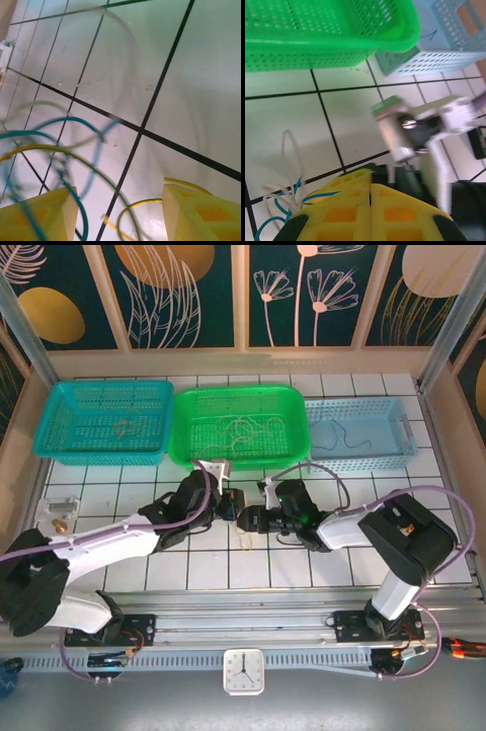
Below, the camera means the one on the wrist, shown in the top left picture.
the white connector at (1,54) left-right offset: 23.9 cm to the left
fingertip plane to the white connector at (1,54): 35.9 cm
